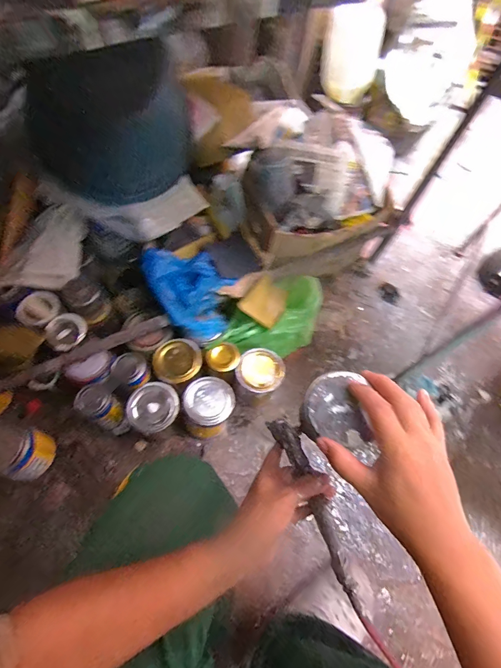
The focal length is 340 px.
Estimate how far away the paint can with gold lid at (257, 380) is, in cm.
80.8
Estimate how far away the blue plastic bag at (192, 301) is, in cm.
77.7
